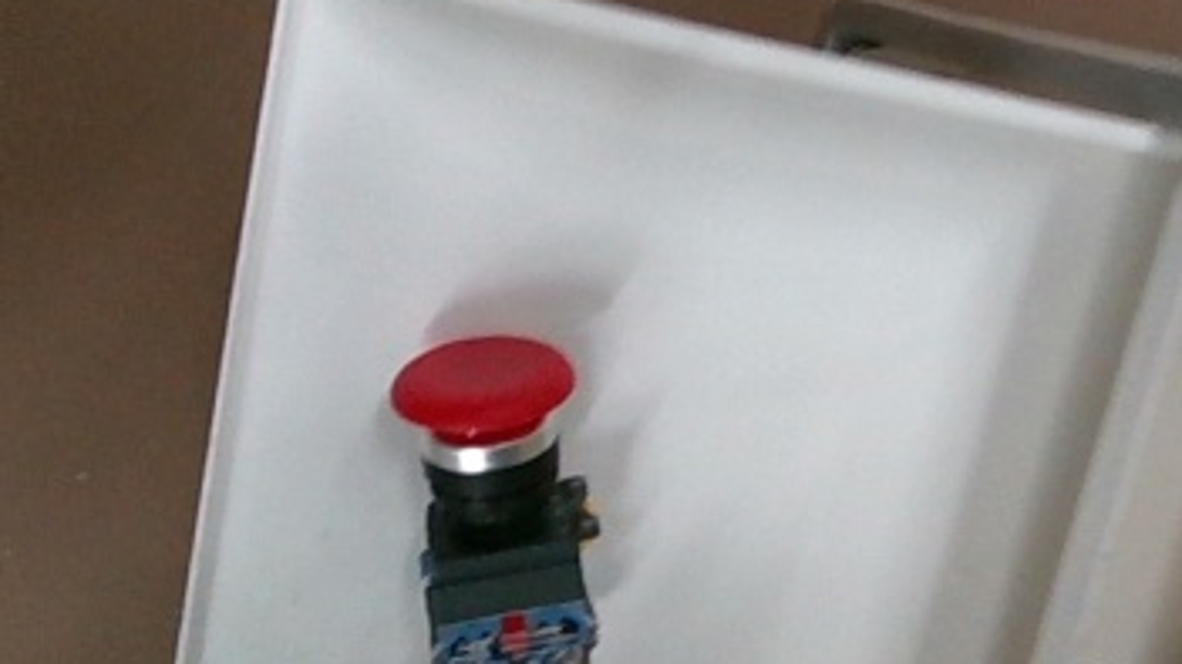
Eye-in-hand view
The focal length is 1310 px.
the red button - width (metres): 0.038
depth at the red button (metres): 0.269
